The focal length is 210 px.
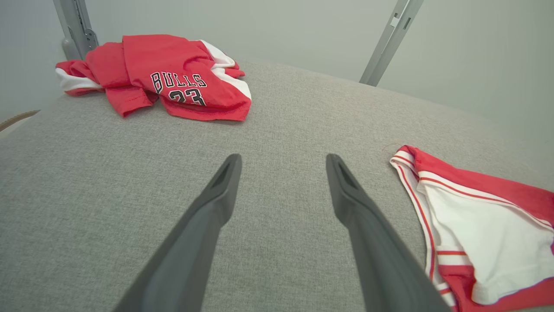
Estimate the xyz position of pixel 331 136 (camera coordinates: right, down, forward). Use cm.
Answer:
(7.4, -1.7, 28.3)

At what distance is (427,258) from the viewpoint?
19.4 centimetres

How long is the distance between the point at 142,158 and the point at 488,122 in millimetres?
698

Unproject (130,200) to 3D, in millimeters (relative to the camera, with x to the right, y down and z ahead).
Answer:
(-124, 44, 176)

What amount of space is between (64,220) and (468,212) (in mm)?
380

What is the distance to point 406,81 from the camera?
787mm

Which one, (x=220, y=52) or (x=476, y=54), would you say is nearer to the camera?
(x=220, y=52)

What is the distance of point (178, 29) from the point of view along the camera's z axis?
0.701 metres

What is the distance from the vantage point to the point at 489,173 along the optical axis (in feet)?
0.999

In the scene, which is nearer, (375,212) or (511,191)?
(375,212)

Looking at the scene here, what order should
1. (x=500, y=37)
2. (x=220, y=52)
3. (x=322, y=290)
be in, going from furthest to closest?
(x=500, y=37)
(x=220, y=52)
(x=322, y=290)

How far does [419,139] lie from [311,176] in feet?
0.704

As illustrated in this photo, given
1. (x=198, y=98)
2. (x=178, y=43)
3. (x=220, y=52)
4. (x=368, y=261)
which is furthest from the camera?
(x=220, y=52)

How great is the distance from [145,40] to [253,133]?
198 mm

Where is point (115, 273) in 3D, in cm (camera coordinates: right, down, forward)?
(-11.5, 8.9, 14.5)

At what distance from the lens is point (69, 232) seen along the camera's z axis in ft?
0.501

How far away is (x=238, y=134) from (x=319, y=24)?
603 mm

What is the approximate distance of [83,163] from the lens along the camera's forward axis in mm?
191

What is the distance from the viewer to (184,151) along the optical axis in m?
0.219

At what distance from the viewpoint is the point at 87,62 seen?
0.263 metres

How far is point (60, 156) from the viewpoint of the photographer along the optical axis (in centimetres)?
19.1

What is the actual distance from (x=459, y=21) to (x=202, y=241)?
94.9 centimetres

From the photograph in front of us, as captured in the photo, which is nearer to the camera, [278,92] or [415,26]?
[278,92]
